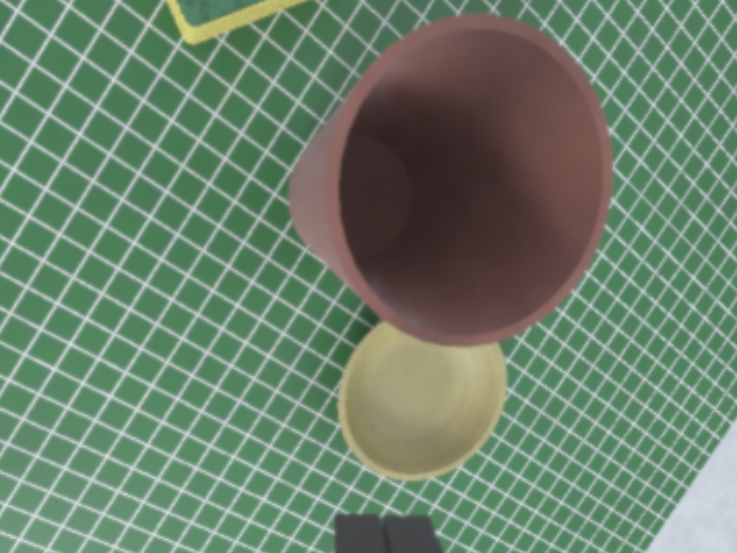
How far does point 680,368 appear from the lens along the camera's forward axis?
29.6 cm

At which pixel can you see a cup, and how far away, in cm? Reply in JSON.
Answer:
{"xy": [461, 180], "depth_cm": 19.6}

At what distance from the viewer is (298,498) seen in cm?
22.9

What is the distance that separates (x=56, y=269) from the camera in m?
0.186

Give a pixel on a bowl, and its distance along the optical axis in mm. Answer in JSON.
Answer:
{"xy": [420, 403], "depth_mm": 239}

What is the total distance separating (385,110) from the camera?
18.5cm

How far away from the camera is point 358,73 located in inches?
8.54

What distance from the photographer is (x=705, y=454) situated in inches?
12.26

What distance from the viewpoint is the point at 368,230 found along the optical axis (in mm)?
221
